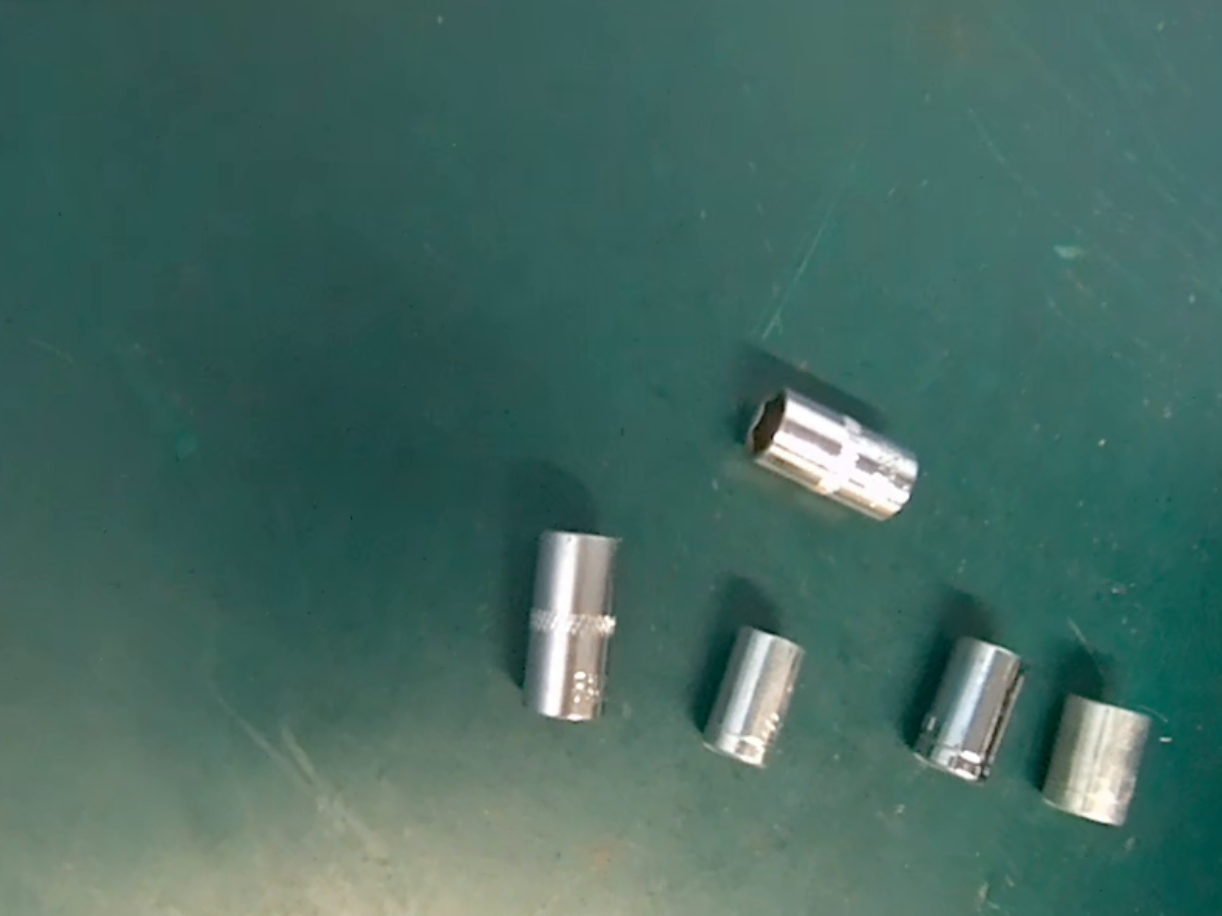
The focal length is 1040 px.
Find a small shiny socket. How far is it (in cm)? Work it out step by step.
Position in the image: (767, 660)
Endpoints: (733, 758), (775, 635)
Apparent size = √((775 − 733)² + (758 − 635)²) = 130 px
Physical size ≈ 1.9 cm
Distance from the camera = focal length × physical size / apparent size = 1040 × 1.9 / 130 = 15.2 cm
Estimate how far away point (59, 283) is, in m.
0.136
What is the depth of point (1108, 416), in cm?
18.2
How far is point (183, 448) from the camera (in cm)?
14.2
